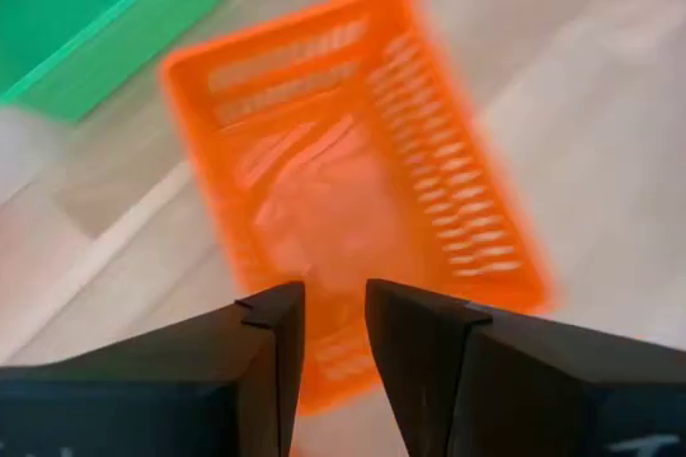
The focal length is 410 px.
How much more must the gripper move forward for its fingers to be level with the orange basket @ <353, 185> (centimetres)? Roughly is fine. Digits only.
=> 12
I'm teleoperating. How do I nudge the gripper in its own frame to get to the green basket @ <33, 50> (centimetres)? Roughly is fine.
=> 15 left, 7 up, 15 forward
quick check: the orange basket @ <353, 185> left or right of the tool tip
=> right
